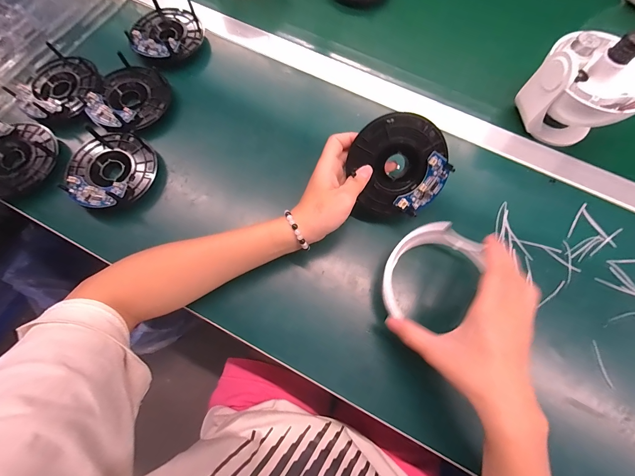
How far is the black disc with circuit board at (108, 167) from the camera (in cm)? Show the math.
Edge pixels: (66, 168), (158, 167)
Actual size: about 10.9 cm
Size in the image = sqrt((158 - 66)^2 + (168 - 167)^2) = 92 px
Focal length: about 290 px
Distance = focal length * actual size / size in the image = 290 * 10.9 / 92 = 34.4 cm
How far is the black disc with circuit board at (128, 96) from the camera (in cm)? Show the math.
Edge pixels: (148, 67), (109, 131)
Actual size: about 9.5 cm
Size in the image = sqrt((148 - 109)^2 + (131 - 67)^2) = 75 px
Distance = focal length * actual size / size in the image = 290 * 9.5 / 75 = 36.7 cm
